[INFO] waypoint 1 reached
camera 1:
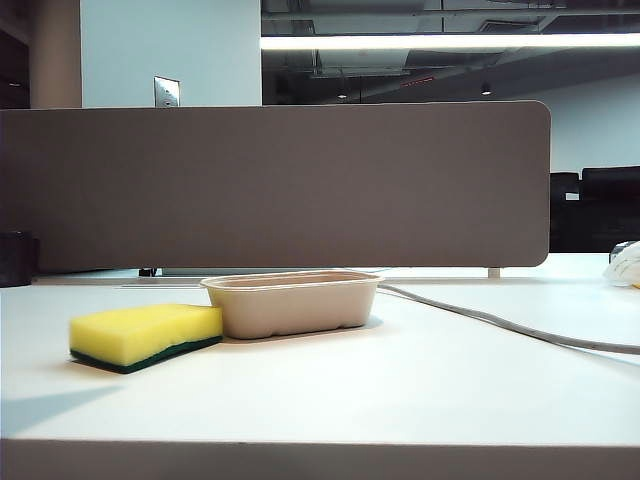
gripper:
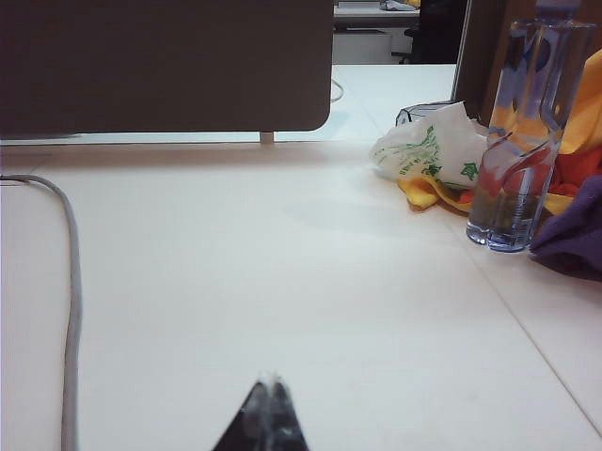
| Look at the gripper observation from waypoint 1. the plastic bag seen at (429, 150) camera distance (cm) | 51.1 |
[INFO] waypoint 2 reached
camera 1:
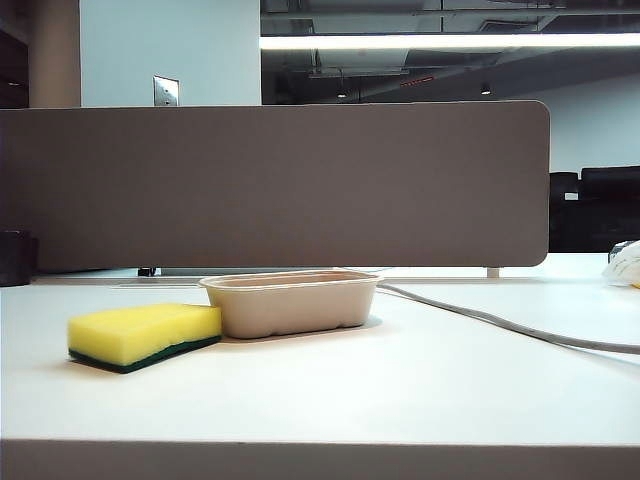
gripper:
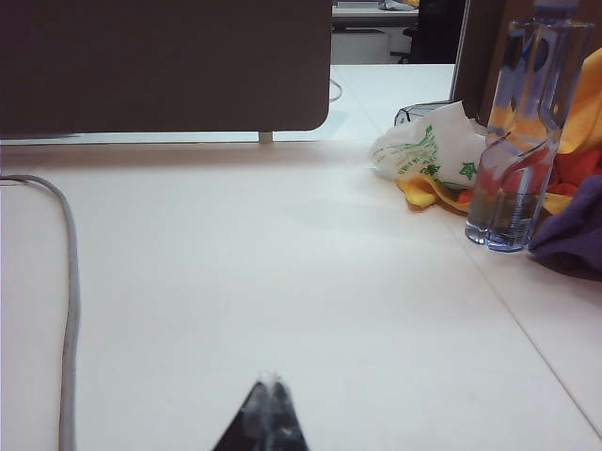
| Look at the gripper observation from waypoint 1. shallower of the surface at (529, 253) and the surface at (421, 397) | surface at (421, 397) |
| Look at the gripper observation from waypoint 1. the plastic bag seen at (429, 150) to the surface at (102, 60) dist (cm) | 46.8 |
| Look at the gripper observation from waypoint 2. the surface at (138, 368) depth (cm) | 29.4 |
